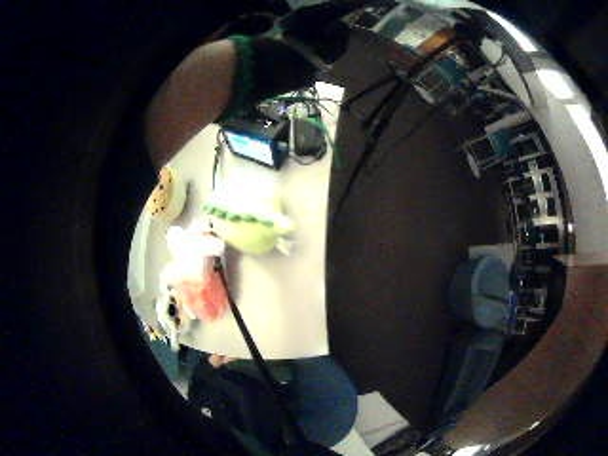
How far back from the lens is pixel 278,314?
269 mm.

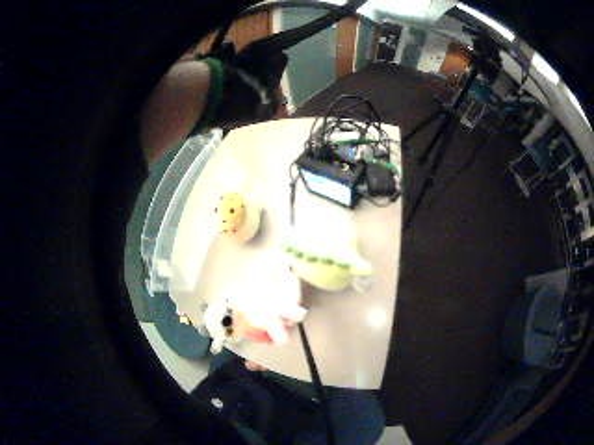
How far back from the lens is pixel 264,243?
317 mm.

